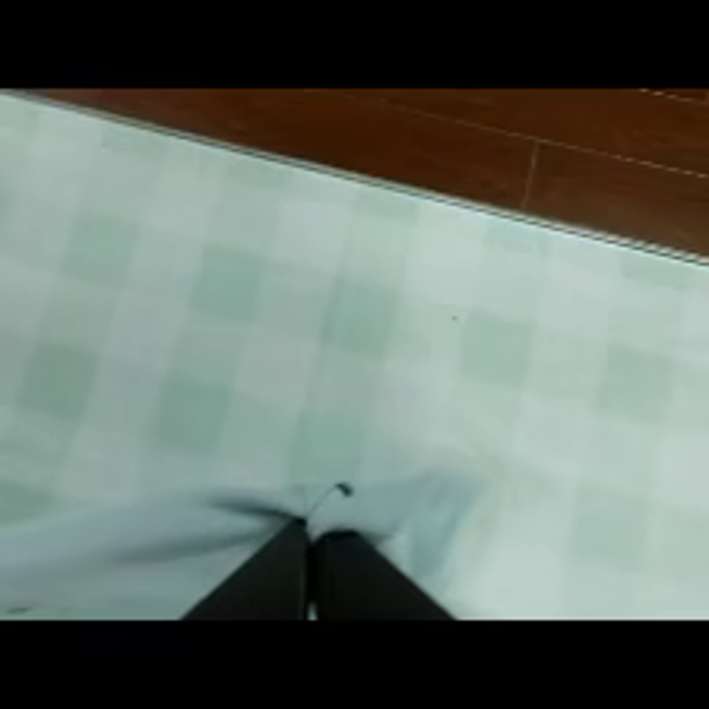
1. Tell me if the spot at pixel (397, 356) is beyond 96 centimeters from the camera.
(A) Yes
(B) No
(B)
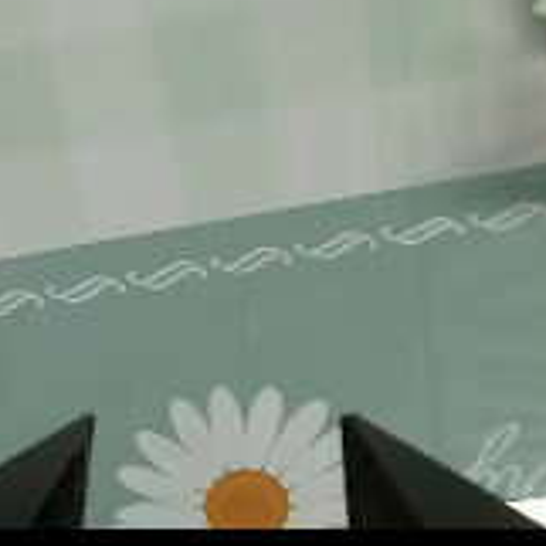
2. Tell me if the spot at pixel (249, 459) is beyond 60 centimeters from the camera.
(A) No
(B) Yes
(A)
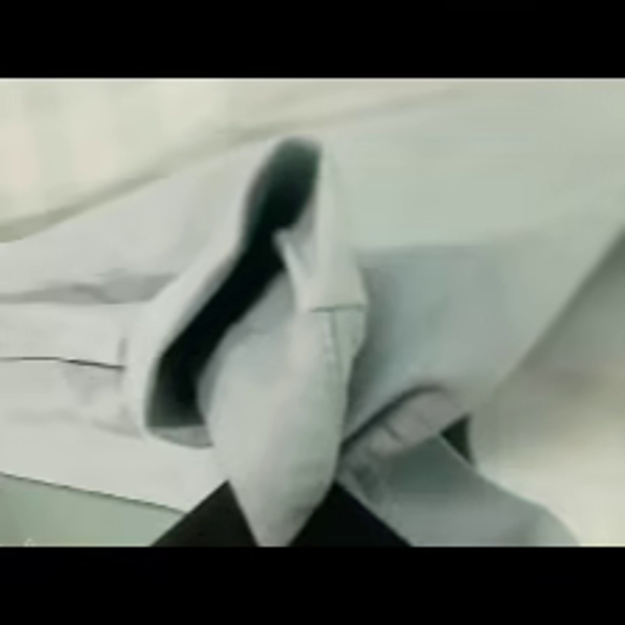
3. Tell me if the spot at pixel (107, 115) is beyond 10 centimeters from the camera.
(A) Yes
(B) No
(A)
